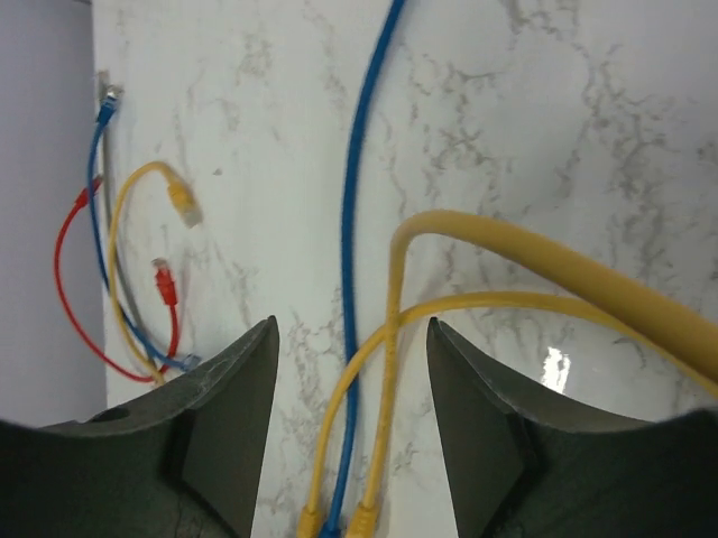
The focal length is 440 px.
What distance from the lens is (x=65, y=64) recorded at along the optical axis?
50.9 cm

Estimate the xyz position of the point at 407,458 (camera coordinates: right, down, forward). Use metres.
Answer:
(0.026, 0.095, 0.220)

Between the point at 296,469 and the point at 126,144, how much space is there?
0.360m

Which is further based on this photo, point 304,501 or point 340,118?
point 304,501

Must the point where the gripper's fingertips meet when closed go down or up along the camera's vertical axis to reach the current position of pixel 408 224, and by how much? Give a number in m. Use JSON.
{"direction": "up", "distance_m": 0.041}

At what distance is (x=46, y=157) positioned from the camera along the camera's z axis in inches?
20.44

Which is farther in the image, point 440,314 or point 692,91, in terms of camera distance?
point 440,314

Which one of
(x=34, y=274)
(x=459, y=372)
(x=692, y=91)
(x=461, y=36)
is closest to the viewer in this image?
(x=459, y=372)

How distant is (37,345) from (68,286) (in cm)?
8.7

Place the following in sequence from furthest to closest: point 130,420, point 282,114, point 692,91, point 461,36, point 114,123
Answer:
point 114,123 → point 282,114 → point 461,36 → point 692,91 → point 130,420

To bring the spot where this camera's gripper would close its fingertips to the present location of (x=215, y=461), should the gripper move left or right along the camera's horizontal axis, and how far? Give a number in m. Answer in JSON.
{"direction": "left", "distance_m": 0.025}

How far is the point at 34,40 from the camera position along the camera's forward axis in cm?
48.6

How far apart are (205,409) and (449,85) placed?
16.1 centimetres

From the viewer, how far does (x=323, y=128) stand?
0.785 ft

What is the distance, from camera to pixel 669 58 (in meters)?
0.131

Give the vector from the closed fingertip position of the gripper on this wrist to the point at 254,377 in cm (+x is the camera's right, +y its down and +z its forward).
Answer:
(-2.4, 0.7, -3.7)

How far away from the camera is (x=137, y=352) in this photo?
45.5 centimetres

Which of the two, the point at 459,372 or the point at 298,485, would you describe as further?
the point at 298,485

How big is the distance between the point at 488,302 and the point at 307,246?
0.118 m

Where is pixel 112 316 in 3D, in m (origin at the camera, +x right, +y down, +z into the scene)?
(-0.298, 0.057, 0.531)

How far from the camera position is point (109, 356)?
56.1cm

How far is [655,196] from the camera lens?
0.450 ft

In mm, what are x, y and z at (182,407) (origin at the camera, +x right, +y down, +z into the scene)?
(-31, 25, 78)

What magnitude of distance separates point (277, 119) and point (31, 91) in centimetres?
41.0

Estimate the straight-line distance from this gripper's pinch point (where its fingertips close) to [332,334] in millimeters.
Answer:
104

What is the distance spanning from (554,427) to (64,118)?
630 mm

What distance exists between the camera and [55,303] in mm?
566
